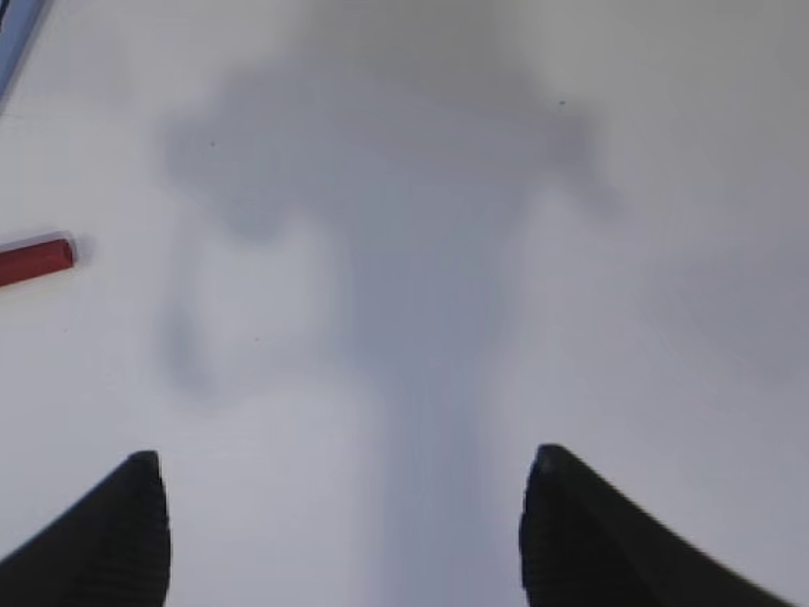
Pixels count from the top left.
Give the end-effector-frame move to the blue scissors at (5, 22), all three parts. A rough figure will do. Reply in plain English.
118mm to the left, 64mm up and 184mm forward in the hand's frame.

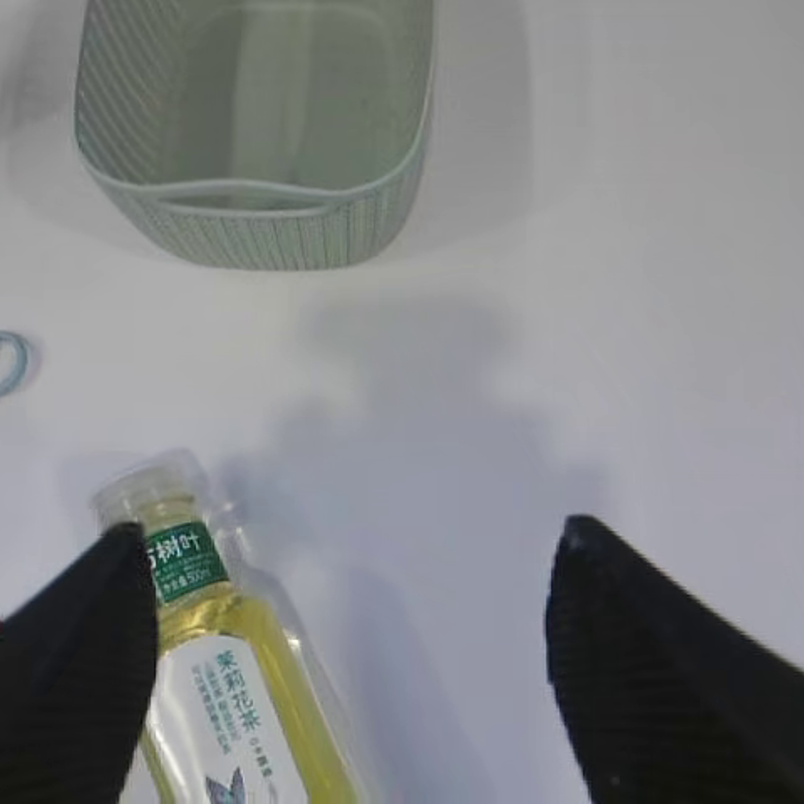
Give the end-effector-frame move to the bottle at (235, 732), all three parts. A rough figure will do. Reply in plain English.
37mm to the left, 157mm down and 108mm forward in the hand's frame.

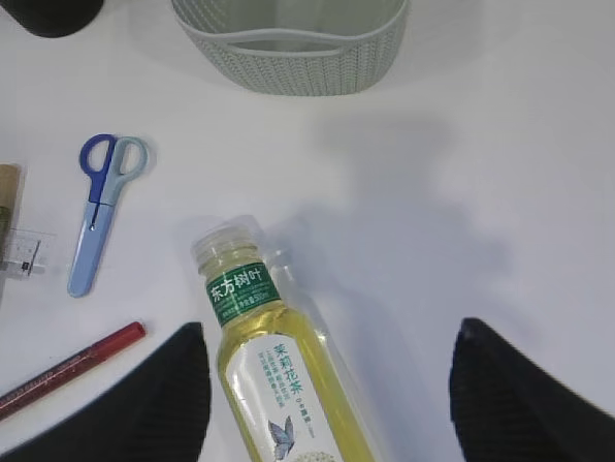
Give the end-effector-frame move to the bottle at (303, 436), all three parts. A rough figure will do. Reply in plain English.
11mm to the left, 138mm down and 100mm forward in the hand's frame.

